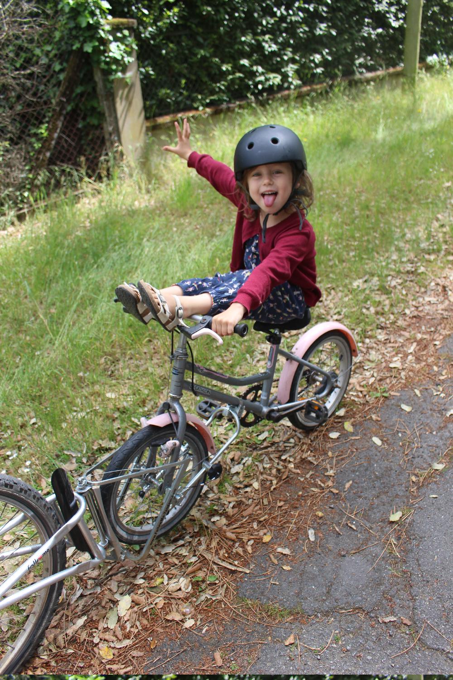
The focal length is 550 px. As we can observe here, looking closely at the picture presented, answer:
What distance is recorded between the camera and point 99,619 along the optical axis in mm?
2588

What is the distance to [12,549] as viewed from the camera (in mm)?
2324

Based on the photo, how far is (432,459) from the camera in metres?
3.40

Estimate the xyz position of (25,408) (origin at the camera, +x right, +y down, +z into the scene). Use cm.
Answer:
(-141, 48, 385)

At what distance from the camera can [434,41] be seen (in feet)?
40.0

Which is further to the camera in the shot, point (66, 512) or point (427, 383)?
point (427, 383)

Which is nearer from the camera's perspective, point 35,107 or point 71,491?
point 71,491

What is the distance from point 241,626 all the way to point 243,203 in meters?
2.14

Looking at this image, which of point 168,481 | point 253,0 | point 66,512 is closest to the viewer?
point 66,512

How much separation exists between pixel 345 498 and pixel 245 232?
1.65m

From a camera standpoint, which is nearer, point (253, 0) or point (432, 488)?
point (432, 488)

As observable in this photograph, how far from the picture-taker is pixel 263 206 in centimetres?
282

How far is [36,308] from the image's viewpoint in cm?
478

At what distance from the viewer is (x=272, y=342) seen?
10.4 feet

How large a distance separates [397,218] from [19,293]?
409 cm

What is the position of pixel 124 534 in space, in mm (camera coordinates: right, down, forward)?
(-506, 966, 2729)

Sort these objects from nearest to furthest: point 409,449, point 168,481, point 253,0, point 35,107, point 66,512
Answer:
point 66,512 → point 168,481 → point 409,449 → point 35,107 → point 253,0

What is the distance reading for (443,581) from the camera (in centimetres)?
265

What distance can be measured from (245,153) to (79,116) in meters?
5.03

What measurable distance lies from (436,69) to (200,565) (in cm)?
1232

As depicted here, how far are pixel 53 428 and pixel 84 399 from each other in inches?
14.0

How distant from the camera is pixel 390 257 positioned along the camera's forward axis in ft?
18.1

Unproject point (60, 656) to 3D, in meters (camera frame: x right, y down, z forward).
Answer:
(-0.74, 1.41, 2.45)
